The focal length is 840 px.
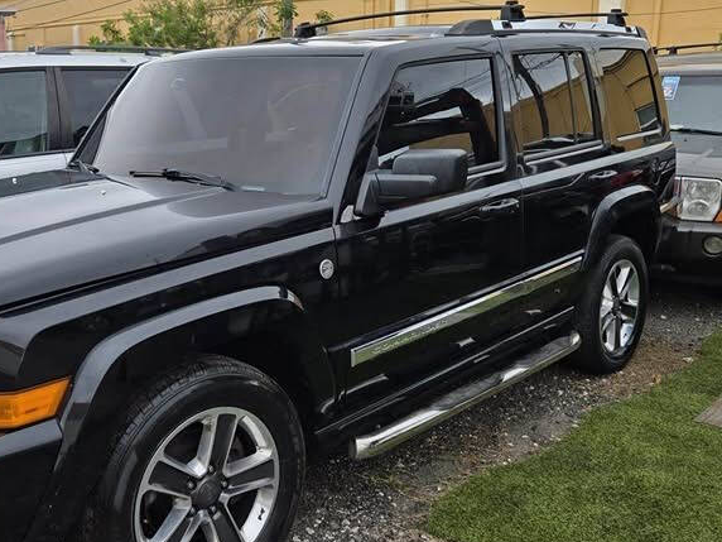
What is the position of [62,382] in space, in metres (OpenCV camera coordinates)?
(-0.84, 0.31, 2.33)

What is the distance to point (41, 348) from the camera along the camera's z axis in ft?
7.47

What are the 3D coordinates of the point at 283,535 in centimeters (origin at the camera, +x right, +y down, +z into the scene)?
(-28, 93, 301)

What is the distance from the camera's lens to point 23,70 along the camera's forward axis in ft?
18.0

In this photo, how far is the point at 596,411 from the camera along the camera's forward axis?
4.62 meters

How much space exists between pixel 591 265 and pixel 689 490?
1.36m

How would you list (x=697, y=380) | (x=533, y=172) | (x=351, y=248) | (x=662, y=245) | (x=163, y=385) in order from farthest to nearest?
(x=662, y=245)
(x=697, y=380)
(x=533, y=172)
(x=351, y=248)
(x=163, y=385)

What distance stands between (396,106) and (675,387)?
2.65 meters

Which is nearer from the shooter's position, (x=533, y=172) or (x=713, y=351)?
(x=533, y=172)

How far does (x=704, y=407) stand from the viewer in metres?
4.70

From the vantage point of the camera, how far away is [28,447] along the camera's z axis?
2260mm

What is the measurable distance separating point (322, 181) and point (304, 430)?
36.6 inches

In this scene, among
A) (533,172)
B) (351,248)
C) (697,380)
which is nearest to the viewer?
(351,248)

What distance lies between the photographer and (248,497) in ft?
9.80

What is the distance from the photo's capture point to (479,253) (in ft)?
12.3

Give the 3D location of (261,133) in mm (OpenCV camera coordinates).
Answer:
(-405, -561, 3406)

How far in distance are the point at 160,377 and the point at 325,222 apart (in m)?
0.82

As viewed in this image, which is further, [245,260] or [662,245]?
[662,245]

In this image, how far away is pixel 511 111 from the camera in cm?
401

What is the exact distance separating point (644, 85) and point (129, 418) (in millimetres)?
4064

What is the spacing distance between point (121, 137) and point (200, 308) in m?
1.54

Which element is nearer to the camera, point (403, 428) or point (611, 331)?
point (403, 428)

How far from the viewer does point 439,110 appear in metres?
3.63
